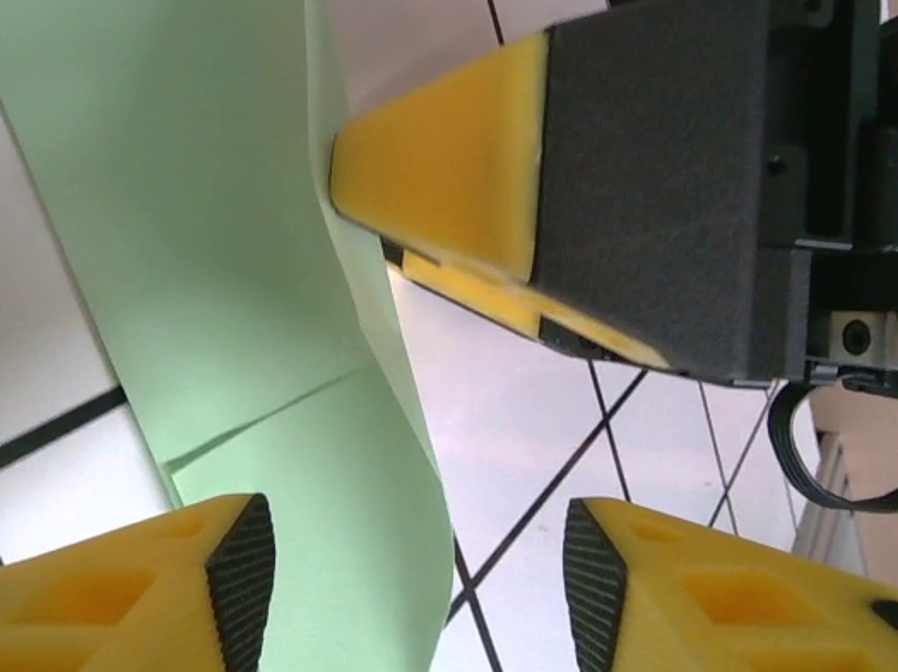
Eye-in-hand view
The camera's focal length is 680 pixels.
What's the approach-axis offset to the green paper sheet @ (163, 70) from the fingertips? A rough figure will do.
=> approx. 0.08 meters
Does the green paper sheet lie on the left-hand or right-hand side of the gripper?
=> left
In the gripper frame, how far must I translate up or down so I'm aligned with the green paper sheet? A rough figure will do.
=> 0.05 meters up
